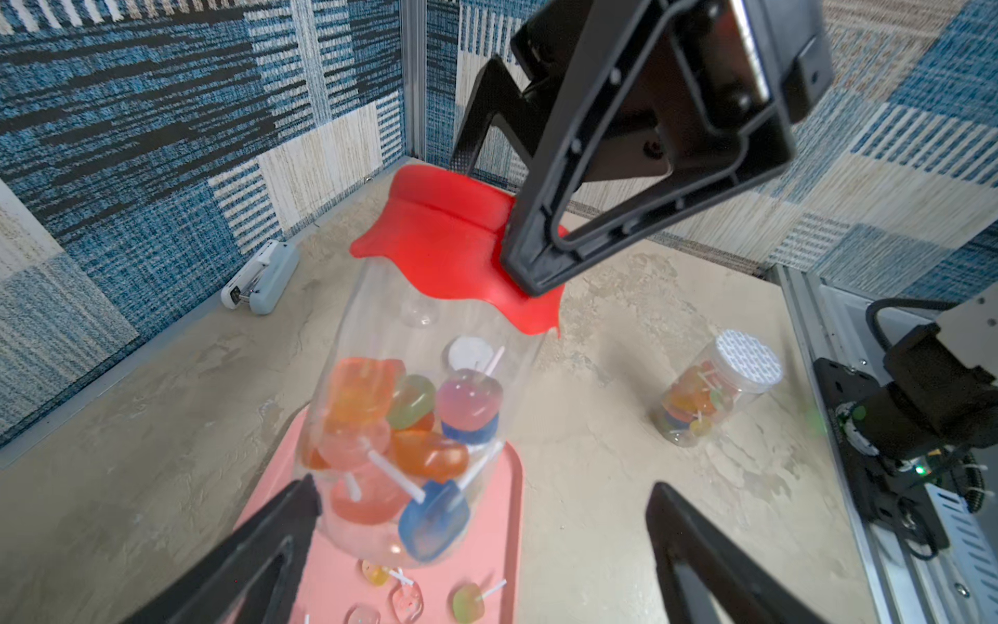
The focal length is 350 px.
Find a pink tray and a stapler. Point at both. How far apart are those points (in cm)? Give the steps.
Pink tray: pixel (334, 588), depth ≈ 25.5 cm
Stapler: pixel (258, 284), depth ≈ 40.8 cm
Offset in the image plane ≈ 26.4 cm
Depth offset = 40.8 - 25.5 = 15.3 cm
Total distance = sqrt(offset in the image plane^2 + depth offset^2) = sqrt(26.4^2 + 15.3^2) = 30.5 cm
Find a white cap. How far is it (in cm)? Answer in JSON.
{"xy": [750, 358], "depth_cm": 29.6}
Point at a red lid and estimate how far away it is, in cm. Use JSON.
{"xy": [438, 228], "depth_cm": 9.1}
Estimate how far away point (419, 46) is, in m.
0.625
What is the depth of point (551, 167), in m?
0.083
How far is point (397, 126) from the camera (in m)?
0.691
